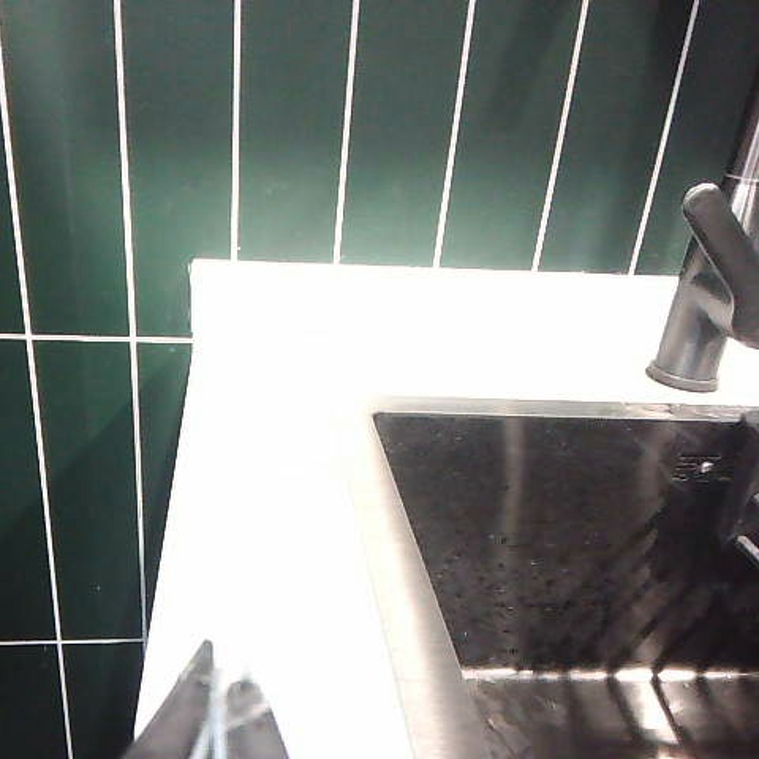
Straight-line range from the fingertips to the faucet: 17.5 inches.
